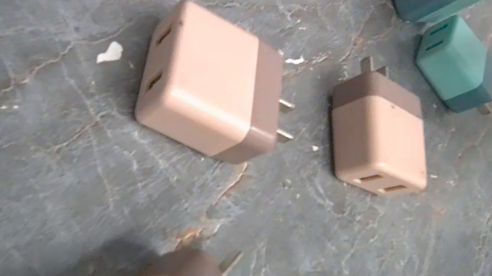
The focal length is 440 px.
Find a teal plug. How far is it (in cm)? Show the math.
Location: (450, 56)
Endpoints: (434, 88), (486, 51)
Span in pixels = sqrt((486 - 434)**2 + (88 - 51)**2) = 64 px
Real span ~ 4.1 cm
Distance from the camera = focal length * real span / span in pixels = 440 * 4.1 / 64 = 28.2 cm
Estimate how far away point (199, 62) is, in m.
0.14
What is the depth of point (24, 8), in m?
0.14
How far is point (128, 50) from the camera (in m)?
0.16
